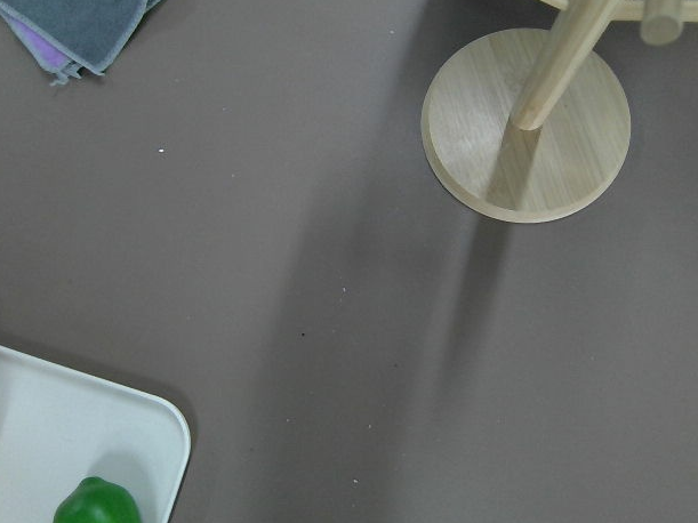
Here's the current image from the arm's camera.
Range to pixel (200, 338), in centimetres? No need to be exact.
39 cm
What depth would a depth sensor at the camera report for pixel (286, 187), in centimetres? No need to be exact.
40 cm
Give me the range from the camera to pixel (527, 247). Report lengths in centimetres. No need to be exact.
38 cm
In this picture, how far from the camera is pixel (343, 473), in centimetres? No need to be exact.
36 cm
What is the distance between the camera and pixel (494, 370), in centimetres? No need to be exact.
37 cm
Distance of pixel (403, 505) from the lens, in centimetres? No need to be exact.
36 cm
